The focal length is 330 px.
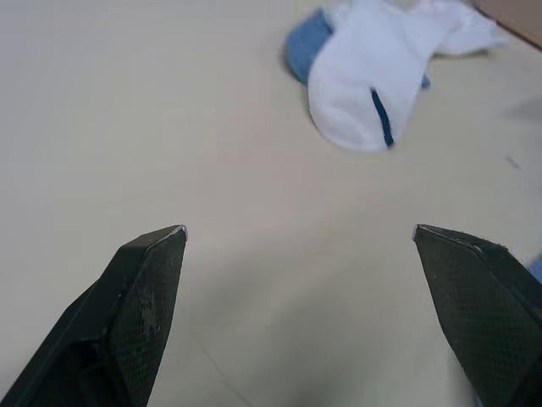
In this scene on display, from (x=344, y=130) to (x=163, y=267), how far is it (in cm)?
18.7

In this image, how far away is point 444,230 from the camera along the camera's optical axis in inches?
3.71

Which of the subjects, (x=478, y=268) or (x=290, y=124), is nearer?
(x=478, y=268)

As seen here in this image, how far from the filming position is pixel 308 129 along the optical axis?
9.22 inches

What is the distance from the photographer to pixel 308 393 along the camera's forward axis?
0.419ft

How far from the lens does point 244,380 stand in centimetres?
12.8

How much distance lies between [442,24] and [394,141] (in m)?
0.223

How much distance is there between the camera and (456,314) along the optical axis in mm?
80

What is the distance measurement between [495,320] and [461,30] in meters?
0.409

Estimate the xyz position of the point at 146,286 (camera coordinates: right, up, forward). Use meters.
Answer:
(-0.026, -0.018, 0.070)

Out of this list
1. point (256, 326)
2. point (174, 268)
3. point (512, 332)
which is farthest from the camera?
point (256, 326)

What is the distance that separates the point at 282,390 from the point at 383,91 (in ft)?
0.710

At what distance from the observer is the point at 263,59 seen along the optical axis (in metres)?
0.276

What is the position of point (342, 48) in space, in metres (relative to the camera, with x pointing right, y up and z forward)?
(0.056, 0.121, 0.263)

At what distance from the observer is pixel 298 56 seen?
0.864 ft

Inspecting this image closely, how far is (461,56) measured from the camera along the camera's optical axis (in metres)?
0.356

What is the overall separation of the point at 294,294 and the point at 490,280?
0.093 metres

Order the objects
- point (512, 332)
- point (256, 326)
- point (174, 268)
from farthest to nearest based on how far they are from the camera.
point (256, 326) > point (174, 268) > point (512, 332)

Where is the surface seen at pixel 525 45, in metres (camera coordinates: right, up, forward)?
(0.313, 0.192, 0.407)

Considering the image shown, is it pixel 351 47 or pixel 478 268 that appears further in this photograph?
pixel 351 47

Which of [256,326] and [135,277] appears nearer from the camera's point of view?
[135,277]

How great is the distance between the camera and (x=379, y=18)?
29.8 cm
